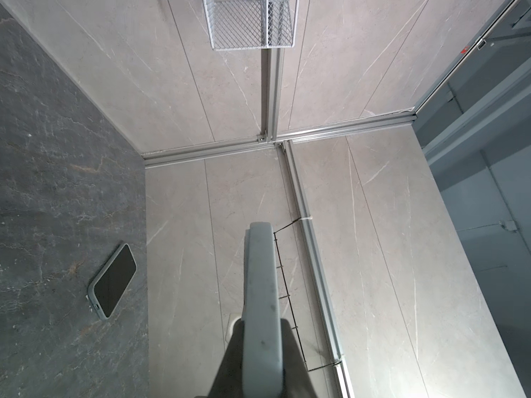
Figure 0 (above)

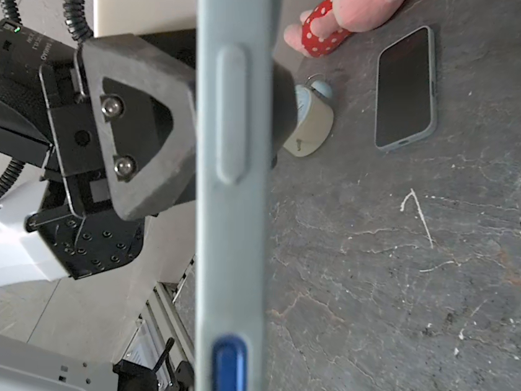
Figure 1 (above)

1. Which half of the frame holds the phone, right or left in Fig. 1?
right
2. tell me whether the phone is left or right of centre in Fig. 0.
left
